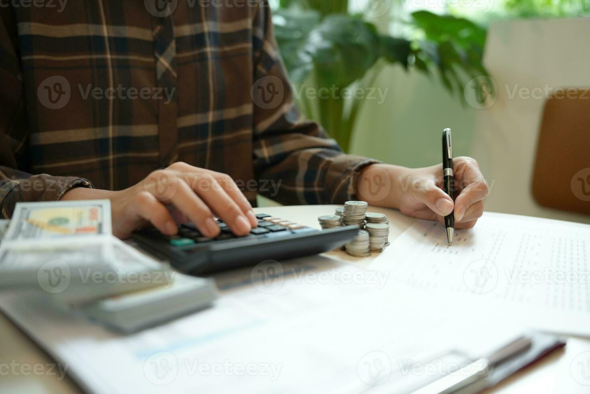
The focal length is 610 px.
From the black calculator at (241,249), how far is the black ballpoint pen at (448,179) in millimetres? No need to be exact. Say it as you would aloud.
two hundred ninety-nine millimetres
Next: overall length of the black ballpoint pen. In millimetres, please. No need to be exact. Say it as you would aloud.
one hundred twenty-eight millimetres
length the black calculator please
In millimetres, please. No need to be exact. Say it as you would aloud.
one hundred sixty-nine millimetres
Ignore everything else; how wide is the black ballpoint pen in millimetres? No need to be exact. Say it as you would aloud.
twelve millimetres
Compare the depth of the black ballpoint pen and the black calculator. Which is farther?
the black ballpoint pen
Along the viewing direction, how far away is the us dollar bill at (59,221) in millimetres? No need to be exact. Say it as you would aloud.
four hundred forty-nine millimetres
